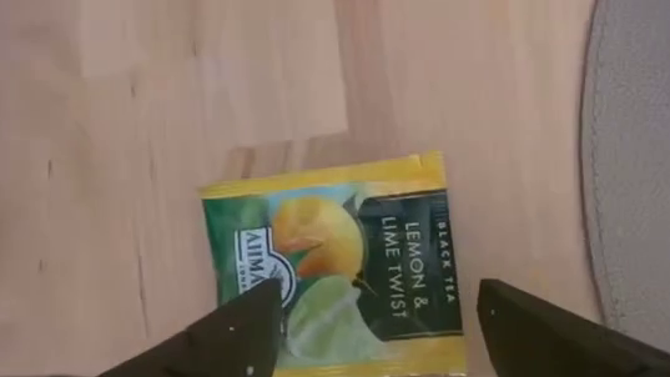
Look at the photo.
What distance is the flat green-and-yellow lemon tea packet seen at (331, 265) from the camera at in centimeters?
about 12.0 cm
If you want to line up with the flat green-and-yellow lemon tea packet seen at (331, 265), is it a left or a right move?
left
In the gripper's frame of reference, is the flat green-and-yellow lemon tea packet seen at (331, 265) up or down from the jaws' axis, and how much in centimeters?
up: 0.3 cm
